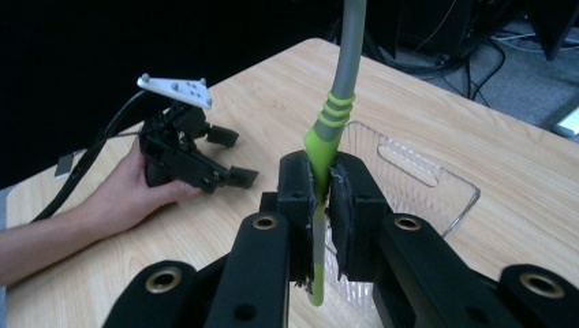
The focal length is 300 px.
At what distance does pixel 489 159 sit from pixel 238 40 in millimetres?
941

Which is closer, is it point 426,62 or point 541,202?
point 541,202

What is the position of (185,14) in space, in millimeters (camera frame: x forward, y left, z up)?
(884, 311, 447)

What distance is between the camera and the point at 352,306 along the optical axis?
257 mm

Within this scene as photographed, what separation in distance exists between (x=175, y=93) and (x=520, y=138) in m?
0.402

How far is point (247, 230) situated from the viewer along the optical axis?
69mm

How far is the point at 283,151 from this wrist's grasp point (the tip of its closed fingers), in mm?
299

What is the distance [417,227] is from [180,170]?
0.280 metres

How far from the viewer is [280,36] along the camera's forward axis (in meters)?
1.207

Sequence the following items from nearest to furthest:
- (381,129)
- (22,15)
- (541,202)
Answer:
(541,202) < (381,129) < (22,15)

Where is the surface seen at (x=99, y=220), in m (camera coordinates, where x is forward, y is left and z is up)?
(0.315, 0.203, -0.061)

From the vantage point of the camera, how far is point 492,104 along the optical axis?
4.372 feet

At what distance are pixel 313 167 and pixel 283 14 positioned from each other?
1.220 meters

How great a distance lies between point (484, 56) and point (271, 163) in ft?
5.605

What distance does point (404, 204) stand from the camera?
10.06 inches

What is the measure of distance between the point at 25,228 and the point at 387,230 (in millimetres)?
376

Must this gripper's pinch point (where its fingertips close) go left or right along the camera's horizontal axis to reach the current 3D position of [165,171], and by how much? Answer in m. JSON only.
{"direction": "left", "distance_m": 0.143}

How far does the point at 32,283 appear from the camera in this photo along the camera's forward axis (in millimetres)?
322

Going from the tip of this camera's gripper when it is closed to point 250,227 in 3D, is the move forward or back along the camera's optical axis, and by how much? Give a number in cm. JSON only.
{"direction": "back", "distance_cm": 4.2}

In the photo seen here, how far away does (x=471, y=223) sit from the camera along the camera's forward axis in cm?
29.5

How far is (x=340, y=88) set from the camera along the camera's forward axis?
0.281 feet

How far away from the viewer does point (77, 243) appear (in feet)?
1.044

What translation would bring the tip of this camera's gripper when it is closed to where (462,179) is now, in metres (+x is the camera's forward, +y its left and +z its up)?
(0.080, -0.104, -0.004)

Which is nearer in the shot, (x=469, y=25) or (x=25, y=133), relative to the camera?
(x=25, y=133)

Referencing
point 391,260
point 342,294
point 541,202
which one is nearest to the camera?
point 391,260

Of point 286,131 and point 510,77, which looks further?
point 510,77

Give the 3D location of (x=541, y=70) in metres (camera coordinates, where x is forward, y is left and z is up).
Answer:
(1.444, -1.237, 0.457)
